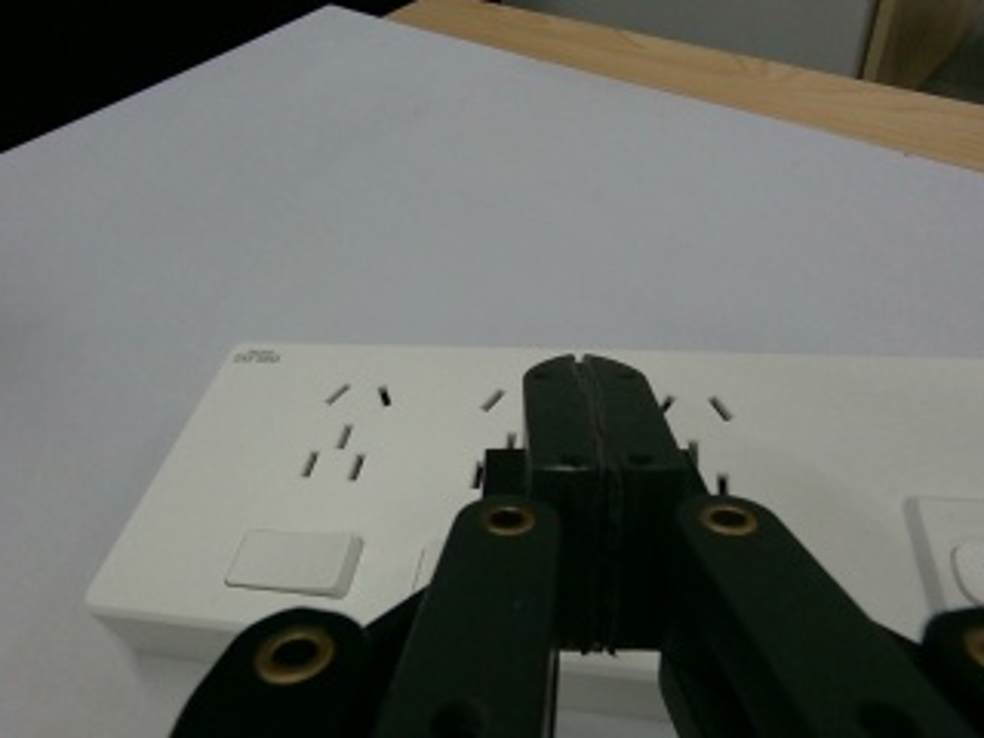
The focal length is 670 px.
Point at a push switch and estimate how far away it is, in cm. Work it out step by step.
Position in the image: (284, 561)
Endpoints: (290, 592), (296, 534)
Span in pixels = √((296 − 290)² + (592 − 534)²) = 58 px
Actual span ≈ 1.3 cm
Distance = focal length × actual span / span in pixels = 670 × 1.3 / 58 = 15.0 cm
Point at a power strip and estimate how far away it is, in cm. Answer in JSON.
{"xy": [318, 484], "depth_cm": 16.4}
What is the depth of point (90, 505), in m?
0.199
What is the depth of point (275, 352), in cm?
19.9
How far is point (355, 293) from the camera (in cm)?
25.2
